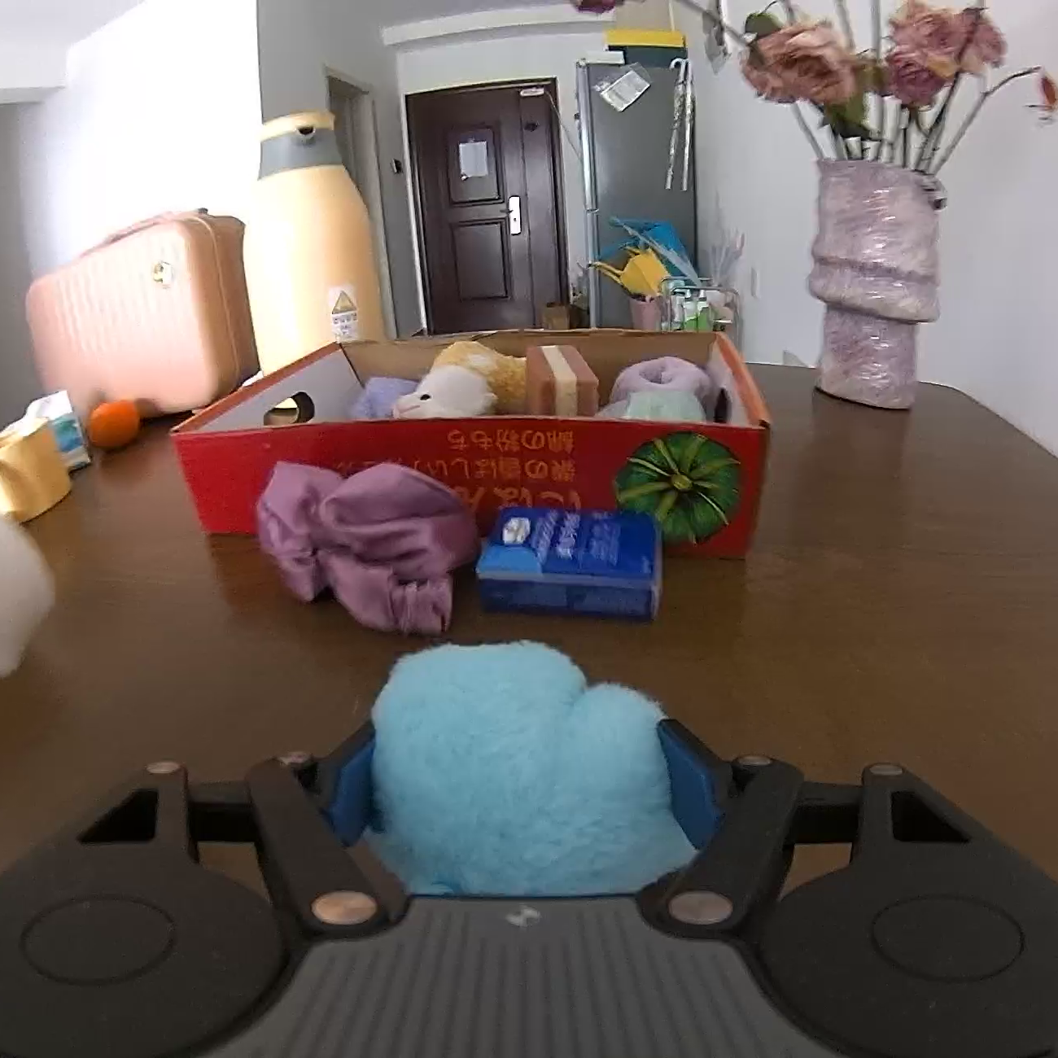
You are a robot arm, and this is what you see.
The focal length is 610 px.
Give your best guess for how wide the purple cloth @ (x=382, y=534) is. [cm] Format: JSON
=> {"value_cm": 6.1}
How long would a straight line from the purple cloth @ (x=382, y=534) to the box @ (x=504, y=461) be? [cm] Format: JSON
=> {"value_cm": 7.0}
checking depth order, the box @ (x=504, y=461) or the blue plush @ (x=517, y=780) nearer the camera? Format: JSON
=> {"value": "blue plush"}
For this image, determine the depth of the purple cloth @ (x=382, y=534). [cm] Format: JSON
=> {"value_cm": 24.3}
